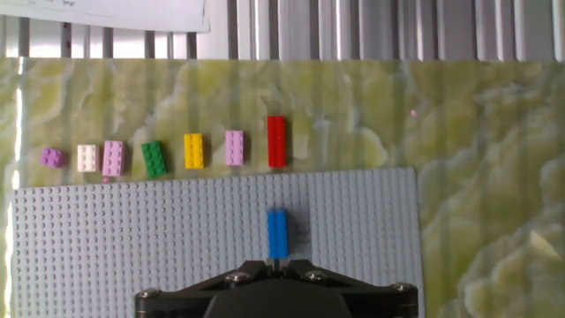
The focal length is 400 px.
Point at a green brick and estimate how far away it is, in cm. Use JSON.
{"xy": [152, 147], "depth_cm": 36.6}
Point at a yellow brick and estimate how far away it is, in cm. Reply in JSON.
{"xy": [192, 140], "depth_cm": 36.8}
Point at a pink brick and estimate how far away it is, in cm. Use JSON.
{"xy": [234, 135], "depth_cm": 37.0}
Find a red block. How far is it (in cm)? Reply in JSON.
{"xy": [275, 120], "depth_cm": 37.2}
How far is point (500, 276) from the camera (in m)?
0.380
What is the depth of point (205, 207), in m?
0.373
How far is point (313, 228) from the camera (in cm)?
37.6
